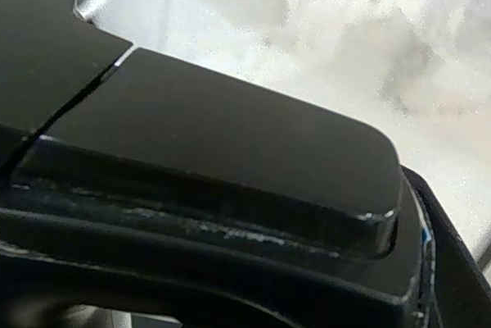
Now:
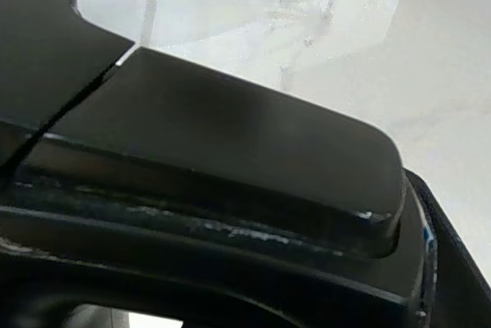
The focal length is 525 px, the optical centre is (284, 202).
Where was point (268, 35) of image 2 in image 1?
[237, 66]
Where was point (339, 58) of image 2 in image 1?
[274, 82]
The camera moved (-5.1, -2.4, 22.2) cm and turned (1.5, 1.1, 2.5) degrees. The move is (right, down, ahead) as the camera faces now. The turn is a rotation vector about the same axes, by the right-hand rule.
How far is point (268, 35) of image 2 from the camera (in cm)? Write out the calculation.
Same point in image 1: (237, 66)
Lens distortion: small
Without the rotation = (237, 66) rotated by (-1.5, -1.1, -2.5) degrees = (222, 83)
Disparity in y = 83 − 35 = 48 px
Pixels from centre = 83 − 202 = -119 px
Depth = (focal length × move down − pixels from centre × move ahead) ÷ disparity = (525 × (-2.4) − (-119) × 22.2) ÷ 48 = (-1260 − (-2641.8)) ÷ 48 = 1381.8 ÷ 48 = 28.8 cm
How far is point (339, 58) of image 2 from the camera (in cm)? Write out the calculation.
Same point in image 1: (274, 82)
Lens distortion: small
Without the rotation = (274, 82) rotated by (-1.5, -1.1, -2.5) degrees = (259, 97)
Disparity in x = 259 − 339 = -80 px
Pixels from centre = 259 − 284 = -25 px
Depth = (focal length × move right − pixels from centre × move ahead) ÷ disparity = (525 × (-5.1) − (-25) × 22.2) ÷ (-80) = (-2677.5 − (-555)) ÷ (-80) = -2122.5 ÷ (-80) = 26.5 cm
